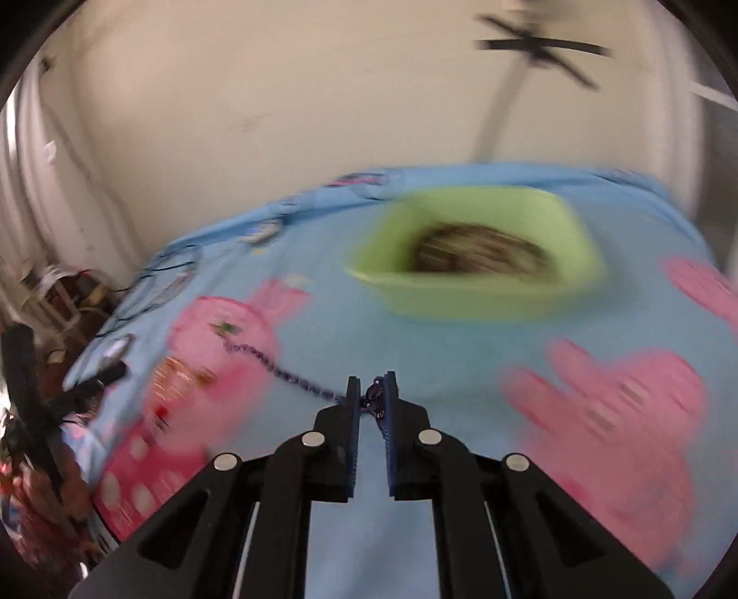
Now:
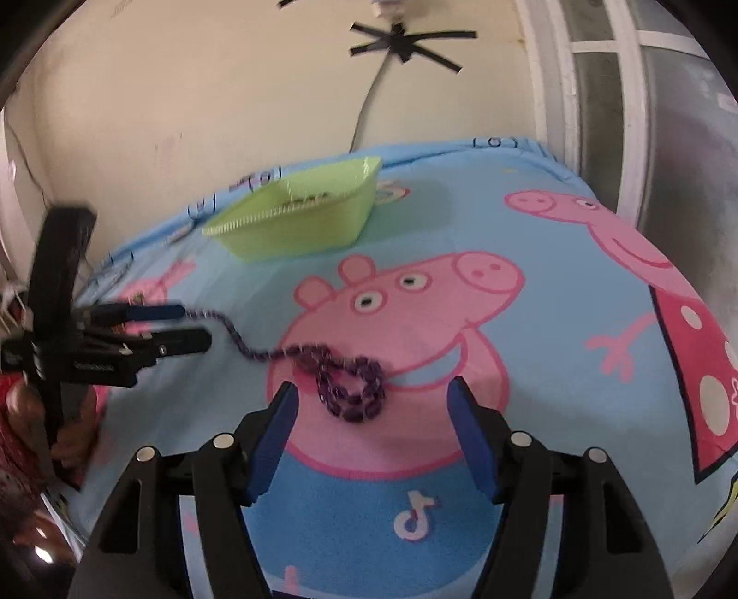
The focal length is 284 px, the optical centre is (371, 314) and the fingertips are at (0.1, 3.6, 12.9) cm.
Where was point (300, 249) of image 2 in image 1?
[480, 316]
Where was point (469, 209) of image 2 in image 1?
[646, 284]
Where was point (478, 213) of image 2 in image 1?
[655, 291]
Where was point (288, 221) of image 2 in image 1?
[490, 290]
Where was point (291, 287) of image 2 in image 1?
[494, 378]
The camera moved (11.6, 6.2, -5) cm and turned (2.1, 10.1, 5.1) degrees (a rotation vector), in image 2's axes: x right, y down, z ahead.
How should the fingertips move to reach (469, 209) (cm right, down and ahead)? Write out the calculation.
Match in image 1: (646, 284)
Lens distortion: too large to triangulate
Estimated depth ~ 25.5 cm
Right of the camera ~ 9.7 cm
Down from the camera ~ -10.4 cm
From the fingertips = (right, down, depth) - fingertips = (9.7, -10.4, 25.5) - (0.1, 3.6, 12.9) = (9.6, -14.0, 12.6) cm
Between the fingers? no
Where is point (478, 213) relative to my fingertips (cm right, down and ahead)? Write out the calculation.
Match in image 1: (655, 291)
Lens distortion: too large to triangulate
Estimated depth ~ 24.7 cm
Right of the camera ~ 10.3 cm
Down from the camera ~ -9.8 cm
From the fingertips = (right, down, depth) - fingertips = (10.3, -9.8, 24.7) - (0.1, 3.6, 12.9) = (10.2, -13.4, 11.8) cm
Between the fingers? no
